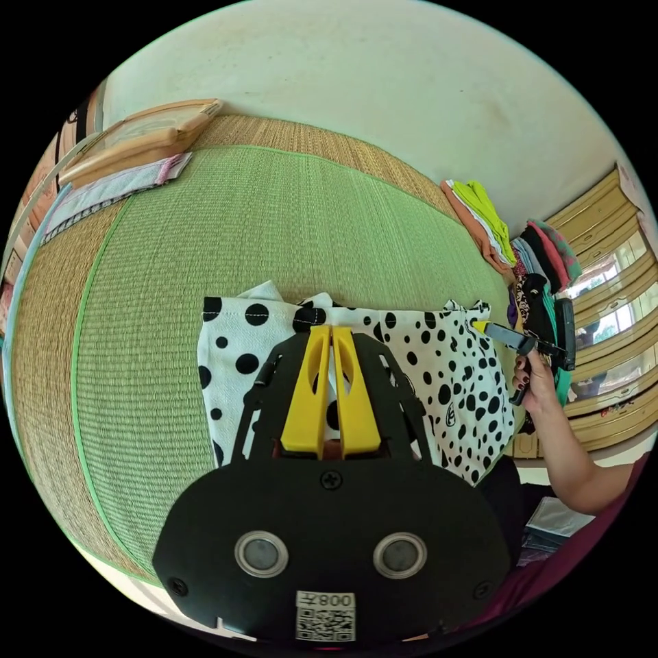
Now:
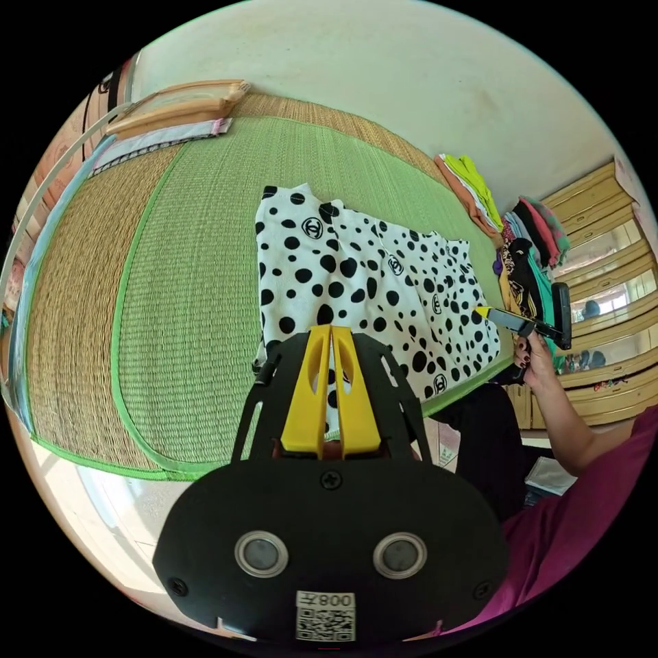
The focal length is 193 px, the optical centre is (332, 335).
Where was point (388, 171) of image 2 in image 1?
[395, 210]
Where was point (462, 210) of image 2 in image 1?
[475, 248]
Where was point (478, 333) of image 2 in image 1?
[491, 421]
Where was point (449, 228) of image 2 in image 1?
[464, 281]
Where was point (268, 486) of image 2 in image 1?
on the gripper
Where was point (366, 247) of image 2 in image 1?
hidden
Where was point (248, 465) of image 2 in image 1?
on the gripper
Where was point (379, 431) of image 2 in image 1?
on the gripper
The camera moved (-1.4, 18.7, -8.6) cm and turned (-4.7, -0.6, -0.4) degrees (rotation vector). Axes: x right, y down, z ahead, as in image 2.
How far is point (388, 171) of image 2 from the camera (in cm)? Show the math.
Same point in image 1: (395, 210)
Lens distortion: too large to triangulate
Depth by eye ≈ 49.0 cm
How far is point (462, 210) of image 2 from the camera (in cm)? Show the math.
Same point in image 1: (475, 248)
Lens distortion: too large to triangulate
Depth by eye ≈ 69.2 cm
